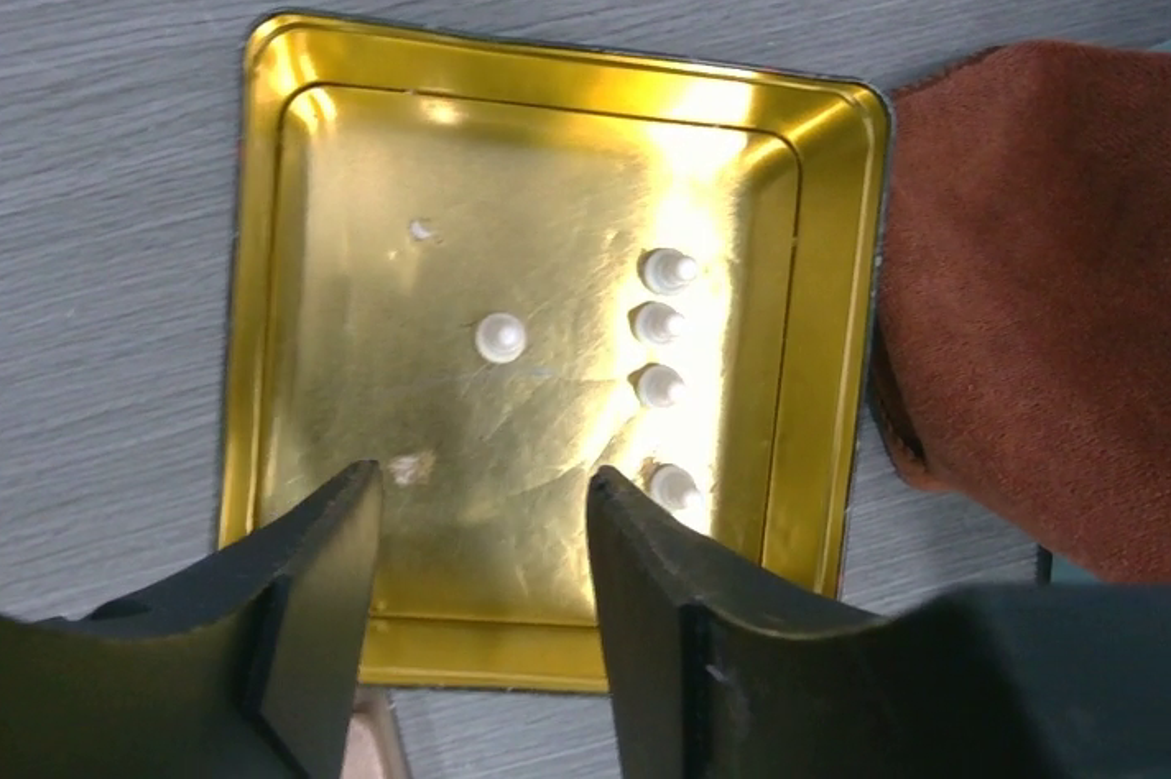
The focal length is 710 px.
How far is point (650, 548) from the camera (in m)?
0.10
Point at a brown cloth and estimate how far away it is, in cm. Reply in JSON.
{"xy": [1036, 350], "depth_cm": 20.4}
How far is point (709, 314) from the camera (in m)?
0.23
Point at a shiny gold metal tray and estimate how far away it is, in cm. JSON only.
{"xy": [474, 171], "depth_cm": 22.7}
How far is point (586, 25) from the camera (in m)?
0.23
